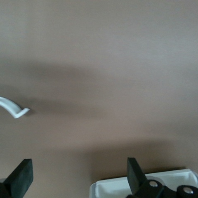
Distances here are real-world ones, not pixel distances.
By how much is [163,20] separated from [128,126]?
0.825 ft

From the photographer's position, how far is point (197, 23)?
1.158 feet

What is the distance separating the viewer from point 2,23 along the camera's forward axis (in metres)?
0.331

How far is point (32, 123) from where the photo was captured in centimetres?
39.1

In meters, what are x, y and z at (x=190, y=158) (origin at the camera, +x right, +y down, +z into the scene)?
(0.246, 0.159, 0.437)

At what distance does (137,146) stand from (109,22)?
0.307 m

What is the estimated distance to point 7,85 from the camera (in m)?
0.364

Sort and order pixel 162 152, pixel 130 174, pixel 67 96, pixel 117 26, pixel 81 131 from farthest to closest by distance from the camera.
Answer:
pixel 162 152 > pixel 81 131 > pixel 67 96 > pixel 117 26 > pixel 130 174

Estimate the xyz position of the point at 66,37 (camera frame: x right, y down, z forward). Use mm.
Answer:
(-70, -133, 345)

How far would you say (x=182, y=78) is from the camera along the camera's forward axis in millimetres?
382

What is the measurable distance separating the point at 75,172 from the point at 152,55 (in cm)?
35.9

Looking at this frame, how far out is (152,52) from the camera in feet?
1.191

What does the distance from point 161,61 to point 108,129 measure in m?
0.203

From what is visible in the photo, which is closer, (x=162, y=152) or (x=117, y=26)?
(x=117, y=26)

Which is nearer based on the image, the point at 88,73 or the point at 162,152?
the point at 88,73

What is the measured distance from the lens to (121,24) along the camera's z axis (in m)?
0.345

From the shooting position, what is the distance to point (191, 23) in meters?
0.352
